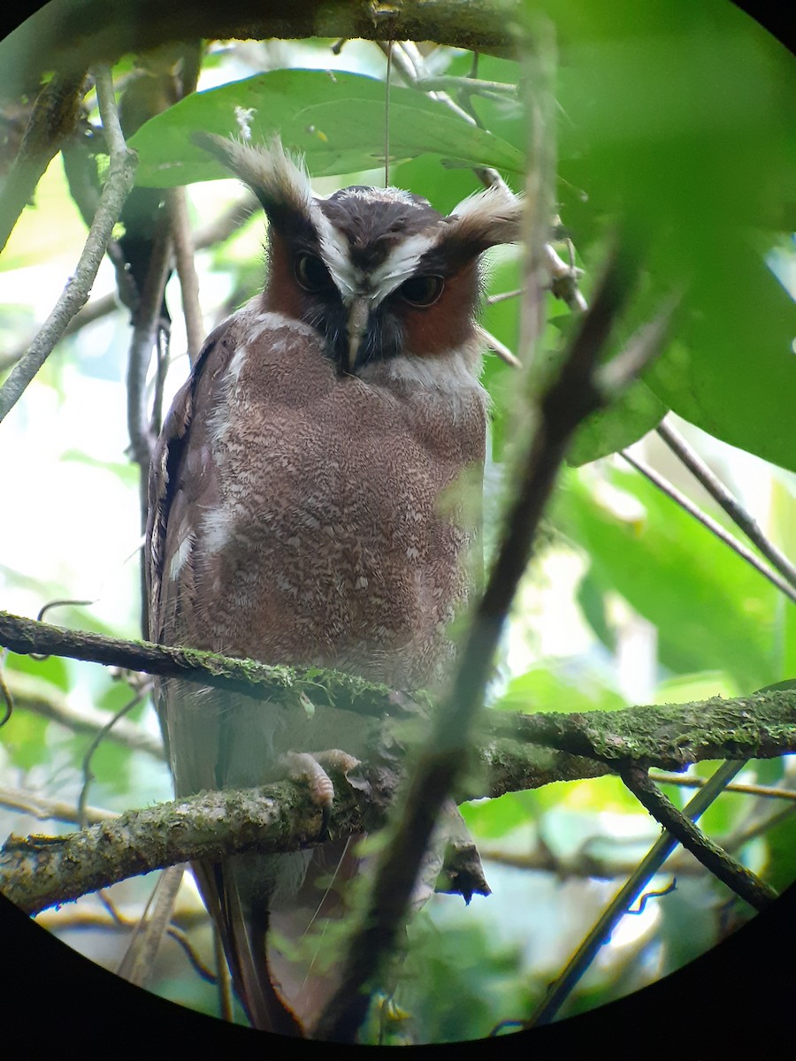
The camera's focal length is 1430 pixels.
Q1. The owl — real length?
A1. 41.0 cm

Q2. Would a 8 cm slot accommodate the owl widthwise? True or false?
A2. false

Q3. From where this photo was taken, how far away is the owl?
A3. 69.3 cm

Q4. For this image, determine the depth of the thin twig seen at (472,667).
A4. 47.7 cm

